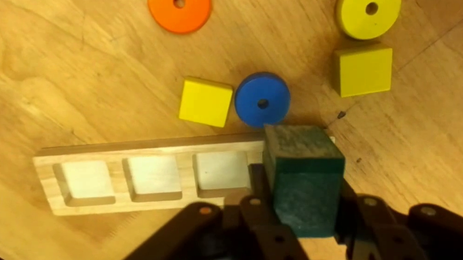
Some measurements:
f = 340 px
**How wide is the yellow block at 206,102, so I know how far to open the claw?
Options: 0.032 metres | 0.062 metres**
0.032 metres

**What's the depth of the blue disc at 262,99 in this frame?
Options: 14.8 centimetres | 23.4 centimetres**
23.4 centimetres

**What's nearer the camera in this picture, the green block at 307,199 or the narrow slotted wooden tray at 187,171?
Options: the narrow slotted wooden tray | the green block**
the green block

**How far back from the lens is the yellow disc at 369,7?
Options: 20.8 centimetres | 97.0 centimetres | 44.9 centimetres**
20.8 centimetres

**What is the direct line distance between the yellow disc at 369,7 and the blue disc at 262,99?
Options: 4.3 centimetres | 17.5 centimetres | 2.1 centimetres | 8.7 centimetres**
8.7 centimetres

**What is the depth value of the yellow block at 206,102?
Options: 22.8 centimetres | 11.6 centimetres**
22.8 centimetres

